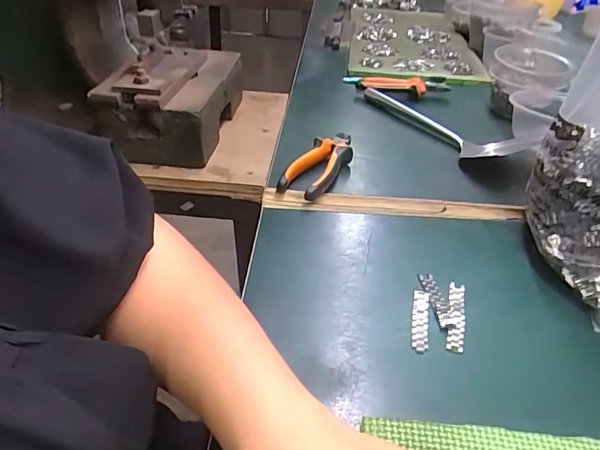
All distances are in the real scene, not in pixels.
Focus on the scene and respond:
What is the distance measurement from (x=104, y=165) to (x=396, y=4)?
1.35 meters

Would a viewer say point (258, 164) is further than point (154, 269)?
Yes

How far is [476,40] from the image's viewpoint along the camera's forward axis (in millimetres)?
1010

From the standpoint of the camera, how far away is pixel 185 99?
0.56 metres

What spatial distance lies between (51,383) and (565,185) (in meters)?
0.41

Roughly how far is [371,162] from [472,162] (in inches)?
5.02

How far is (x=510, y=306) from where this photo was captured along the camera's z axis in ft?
1.31

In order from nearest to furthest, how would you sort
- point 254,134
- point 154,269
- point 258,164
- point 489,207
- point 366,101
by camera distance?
1. point 154,269
2. point 489,207
3. point 258,164
4. point 254,134
5. point 366,101

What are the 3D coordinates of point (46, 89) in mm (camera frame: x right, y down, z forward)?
(-338, -181, 606)

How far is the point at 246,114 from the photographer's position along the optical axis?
77.0cm

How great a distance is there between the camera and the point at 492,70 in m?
0.73

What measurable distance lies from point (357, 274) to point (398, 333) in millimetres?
75

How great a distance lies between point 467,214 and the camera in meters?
0.51

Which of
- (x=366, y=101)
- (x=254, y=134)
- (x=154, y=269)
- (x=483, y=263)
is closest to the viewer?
(x=154, y=269)

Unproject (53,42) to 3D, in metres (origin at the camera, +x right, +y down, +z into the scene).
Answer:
(-0.304, -0.226, 0.563)

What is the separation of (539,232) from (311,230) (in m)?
0.22

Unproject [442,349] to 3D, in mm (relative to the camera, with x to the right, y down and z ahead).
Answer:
(114, 100, 361)

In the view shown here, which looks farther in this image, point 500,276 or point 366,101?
point 366,101

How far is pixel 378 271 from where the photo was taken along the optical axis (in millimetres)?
430

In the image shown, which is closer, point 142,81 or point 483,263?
point 483,263

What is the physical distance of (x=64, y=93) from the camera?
0.60m

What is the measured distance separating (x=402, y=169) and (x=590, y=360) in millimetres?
309

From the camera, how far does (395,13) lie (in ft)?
4.62
